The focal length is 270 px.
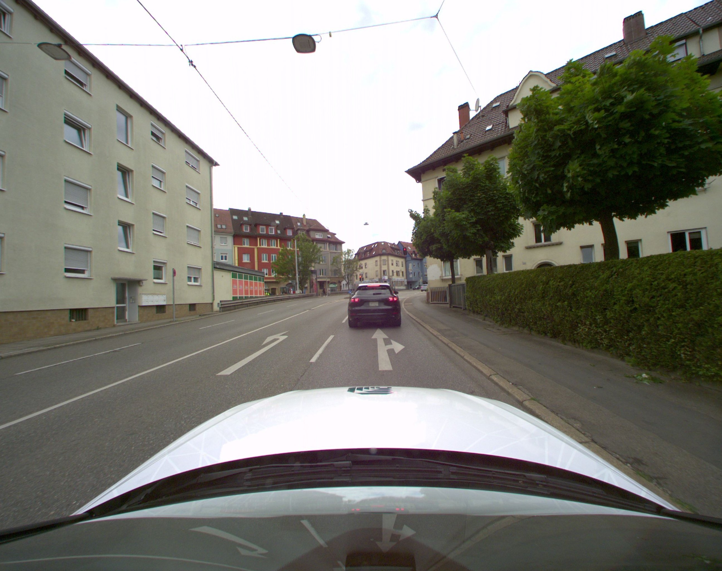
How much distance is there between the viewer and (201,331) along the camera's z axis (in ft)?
35.4

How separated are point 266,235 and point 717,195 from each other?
6297 centimetres

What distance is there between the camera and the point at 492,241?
31.5ft

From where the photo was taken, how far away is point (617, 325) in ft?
13.8

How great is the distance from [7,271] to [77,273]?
10.2 feet

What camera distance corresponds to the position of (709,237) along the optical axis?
1162 centimetres

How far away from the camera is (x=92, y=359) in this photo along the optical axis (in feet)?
22.5

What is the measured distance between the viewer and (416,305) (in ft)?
61.4

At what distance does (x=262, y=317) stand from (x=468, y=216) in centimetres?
1210

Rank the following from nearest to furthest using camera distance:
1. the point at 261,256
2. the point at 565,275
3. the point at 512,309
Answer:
the point at 565,275 < the point at 512,309 < the point at 261,256

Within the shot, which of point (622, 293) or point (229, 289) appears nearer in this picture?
point (622, 293)

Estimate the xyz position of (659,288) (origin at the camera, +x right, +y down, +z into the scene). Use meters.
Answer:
(3.83, 0.06, 3.53)

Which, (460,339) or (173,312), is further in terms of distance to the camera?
(173,312)

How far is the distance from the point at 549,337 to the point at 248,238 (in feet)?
205

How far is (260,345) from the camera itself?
7379 millimetres

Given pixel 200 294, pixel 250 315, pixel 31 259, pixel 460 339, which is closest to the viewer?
pixel 460 339

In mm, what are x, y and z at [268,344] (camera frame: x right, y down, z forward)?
(-2677, 1641, 7418)

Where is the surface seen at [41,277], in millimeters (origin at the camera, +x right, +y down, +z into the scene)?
(-12694, -233, 10550)

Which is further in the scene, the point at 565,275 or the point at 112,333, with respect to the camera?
the point at 112,333

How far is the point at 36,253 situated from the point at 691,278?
59.5 feet

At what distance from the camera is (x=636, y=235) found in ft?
42.5

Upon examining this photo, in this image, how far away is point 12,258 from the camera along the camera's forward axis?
975 centimetres

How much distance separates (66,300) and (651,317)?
718 inches
